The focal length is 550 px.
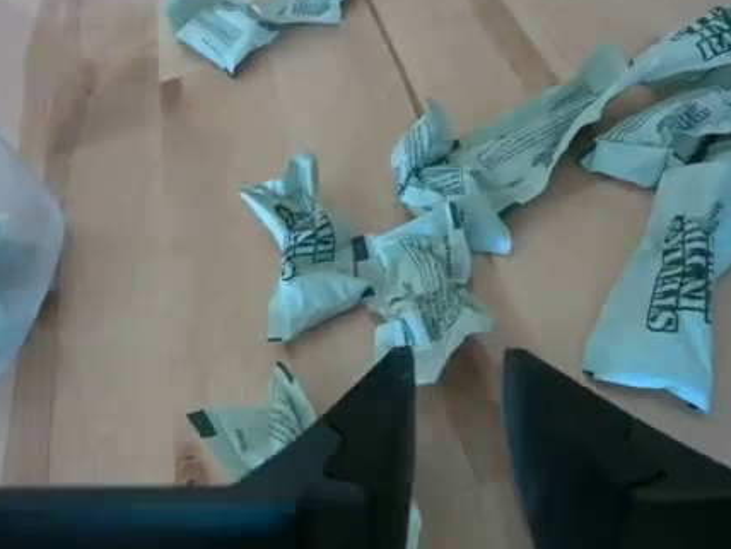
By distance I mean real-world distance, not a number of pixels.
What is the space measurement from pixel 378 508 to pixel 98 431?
0.104m

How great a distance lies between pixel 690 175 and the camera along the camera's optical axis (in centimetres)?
12.8

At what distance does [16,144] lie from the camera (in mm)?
214

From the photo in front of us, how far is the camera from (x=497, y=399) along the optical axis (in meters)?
0.120

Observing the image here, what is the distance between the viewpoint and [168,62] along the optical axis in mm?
222

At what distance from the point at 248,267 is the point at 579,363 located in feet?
0.298

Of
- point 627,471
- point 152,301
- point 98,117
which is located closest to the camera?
point 627,471

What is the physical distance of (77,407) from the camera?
0.474 feet

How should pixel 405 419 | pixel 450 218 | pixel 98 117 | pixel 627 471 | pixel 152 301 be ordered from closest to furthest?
1. pixel 627 471
2. pixel 405 419
3. pixel 450 218
4. pixel 152 301
5. pixel 98 117

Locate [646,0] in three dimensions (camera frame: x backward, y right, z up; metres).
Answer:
(-0.181, 0.096, 0.094)

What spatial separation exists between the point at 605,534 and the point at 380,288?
8.7cm

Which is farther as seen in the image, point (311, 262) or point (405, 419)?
point (311, 262)

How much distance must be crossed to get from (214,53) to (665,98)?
156mm

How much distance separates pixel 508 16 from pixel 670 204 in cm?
10.1

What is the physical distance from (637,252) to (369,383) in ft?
0.261

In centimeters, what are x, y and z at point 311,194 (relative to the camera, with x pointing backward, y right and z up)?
(-15.4, -1.4, 2.2)

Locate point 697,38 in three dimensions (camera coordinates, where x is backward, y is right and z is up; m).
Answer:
(-0.145, 0.092, 0.065)

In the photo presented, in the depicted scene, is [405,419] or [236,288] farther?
[236,288]

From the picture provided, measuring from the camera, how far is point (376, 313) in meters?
0.138

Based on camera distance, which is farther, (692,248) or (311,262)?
(311,262)

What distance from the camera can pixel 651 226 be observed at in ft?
0.425

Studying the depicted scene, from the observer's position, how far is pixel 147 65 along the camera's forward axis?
0.735 ft

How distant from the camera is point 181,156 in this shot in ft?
0.621
